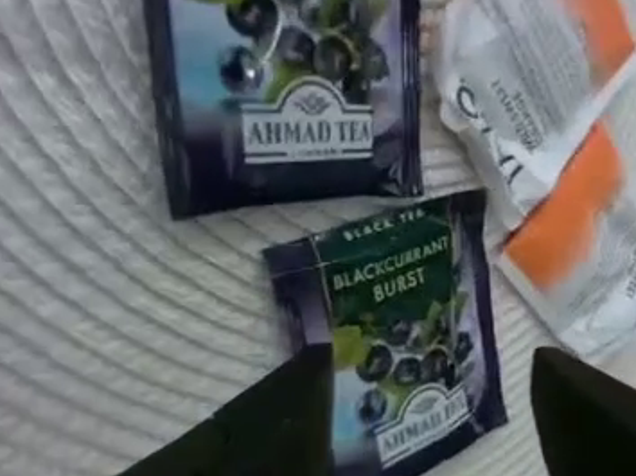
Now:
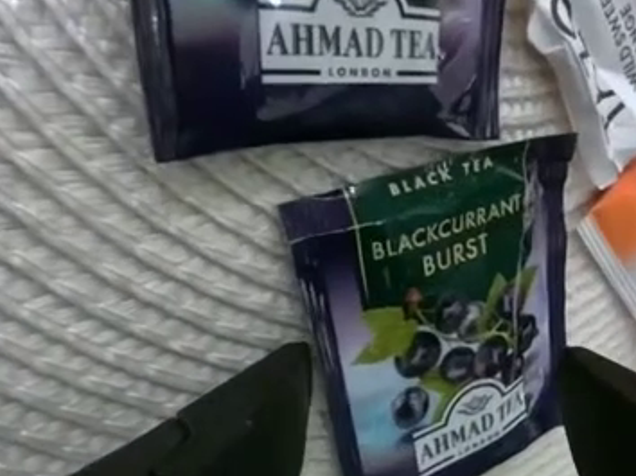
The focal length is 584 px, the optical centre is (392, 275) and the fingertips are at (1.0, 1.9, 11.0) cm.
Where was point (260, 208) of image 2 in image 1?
[244, 253]
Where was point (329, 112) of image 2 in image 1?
[294, 181]
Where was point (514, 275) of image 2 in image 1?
[449, 300]
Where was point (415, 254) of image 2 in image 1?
[367, 284]
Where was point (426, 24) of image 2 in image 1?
[362, 116]
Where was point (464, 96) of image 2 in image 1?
[394, 165]
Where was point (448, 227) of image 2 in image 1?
[391, 263]
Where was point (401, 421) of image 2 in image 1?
[364, 418]
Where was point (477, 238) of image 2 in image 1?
[415, 270]
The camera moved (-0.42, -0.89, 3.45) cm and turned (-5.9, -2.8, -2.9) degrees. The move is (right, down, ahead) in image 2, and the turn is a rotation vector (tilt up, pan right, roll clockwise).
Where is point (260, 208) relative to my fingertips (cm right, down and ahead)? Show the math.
Match in image 1: (244, 253)
Lens distortion: small
Without the rotation = (244, 253) rotated by (5.9, 2.8, 2.9) degrees = (276, 186)
Parallax in y = 186 − 208 = -22 px
Pixels from centre = 186 − 275 = -89 px
Depth = (focal length × move down − pixels from centre × move ahead) / parallax = (584 × (-0.89) − (-89) × 3.45) / (-22) = (-519.76 − (-307.05)) / (-22) = -212.71 / (-22) = 9.7 cm
Right of the camera = (x − centre x) × depth / focal length = (260 − 392) × 9.7 / 584 = -2.2 cm
Down from the camera = (y − centre y) × depth / focal length = (208 − 275) × 9.7 / 584 = -1.1 cm
Offset = (right, down, depth) − fingertips = (-2.2, -1.1, 9.7) − (1.0, 1.9, 11.0) = (-3.2, -3.0, -1.3) cm
Between the fingers? no
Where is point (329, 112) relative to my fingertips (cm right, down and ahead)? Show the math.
Match in image 1: (294, 181)
Lens distortion: small
Without the rotation = (294, 181) rotated by (5.9, 2.8, 2.9) degrees = (328, 115)
Parallax in y = 115 − 112 = 3 px, too small to triangulate
Depth by eye ≈ 9.0 cm
Right of the camera = (x − centre x) × depth / focal length = (329 − 392) × 9.0 / 584 = -1.0 cm
Down from the camera = (y − centre y) × depth / focal length = (112 − 275) × 9.0 / 584 = -2.5 cm
Offset = (right, down, depth) − fingertips = (-1.0, -2.5, 9.0) − (1.0, 1.9, 11.0) = (-2.0, -4.4, -2.0) cm
Between the fingers? no
